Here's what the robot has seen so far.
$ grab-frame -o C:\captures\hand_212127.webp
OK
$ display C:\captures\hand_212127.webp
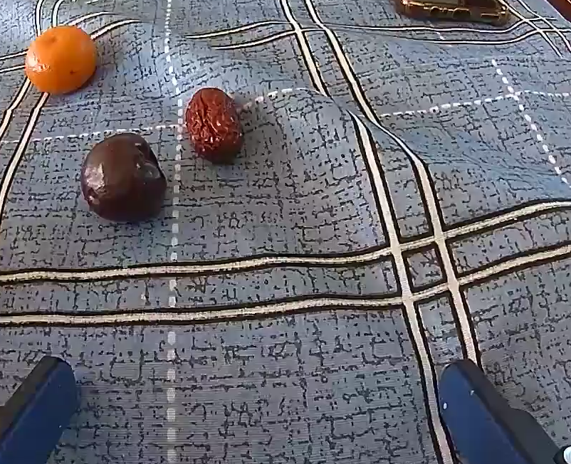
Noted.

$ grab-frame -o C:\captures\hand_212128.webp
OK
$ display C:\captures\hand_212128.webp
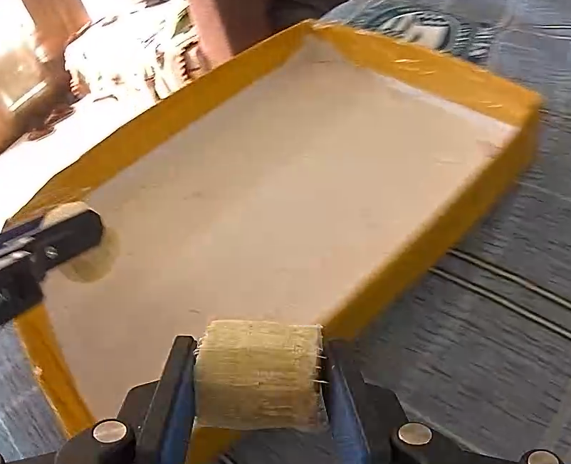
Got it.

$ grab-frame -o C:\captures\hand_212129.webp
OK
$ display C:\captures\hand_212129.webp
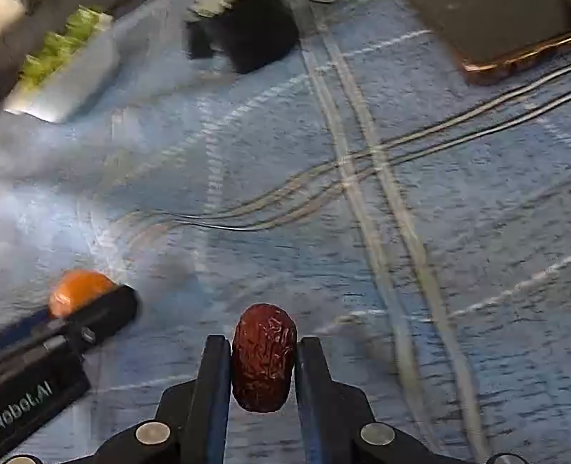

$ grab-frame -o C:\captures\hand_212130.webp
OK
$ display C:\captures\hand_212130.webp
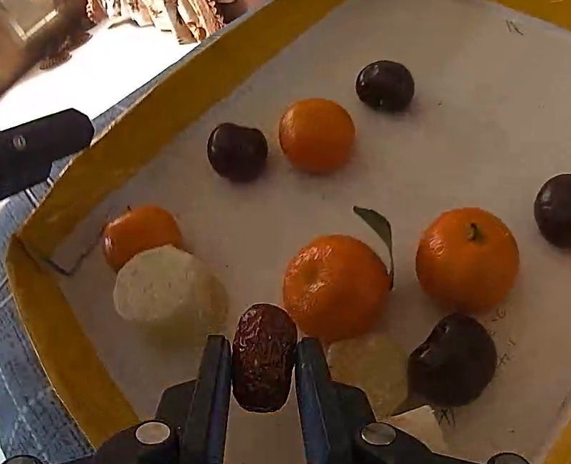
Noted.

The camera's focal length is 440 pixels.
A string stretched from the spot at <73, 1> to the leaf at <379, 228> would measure 310.5 cm.
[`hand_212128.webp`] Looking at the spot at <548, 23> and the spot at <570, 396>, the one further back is the spot at <548, 23>.
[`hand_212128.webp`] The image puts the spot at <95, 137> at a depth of 210.5 cm.
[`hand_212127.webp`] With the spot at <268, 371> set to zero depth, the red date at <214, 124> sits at 3.7 cm.
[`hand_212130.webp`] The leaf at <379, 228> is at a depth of 17.6 cm.
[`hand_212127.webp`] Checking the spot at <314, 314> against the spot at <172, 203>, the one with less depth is the spot at <314, 314>.
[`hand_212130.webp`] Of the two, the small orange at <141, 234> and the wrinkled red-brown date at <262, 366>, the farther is the small orange.
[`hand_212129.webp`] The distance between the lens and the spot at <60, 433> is 17.8 cm.
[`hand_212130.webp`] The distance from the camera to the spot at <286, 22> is 24.4 cm.
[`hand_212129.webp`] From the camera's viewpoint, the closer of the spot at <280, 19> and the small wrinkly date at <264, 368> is the small wrinkly date at <264, 368>.
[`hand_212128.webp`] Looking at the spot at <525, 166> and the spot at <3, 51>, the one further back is the spot at <3, 51>.
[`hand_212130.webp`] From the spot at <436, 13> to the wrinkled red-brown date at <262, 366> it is 24.4 cm.
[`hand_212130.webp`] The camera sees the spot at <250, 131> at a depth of 19.9 cm.
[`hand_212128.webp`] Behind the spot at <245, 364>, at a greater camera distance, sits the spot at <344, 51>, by 24.5 cm.
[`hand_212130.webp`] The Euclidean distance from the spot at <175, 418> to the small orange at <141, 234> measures 10.0 cm.
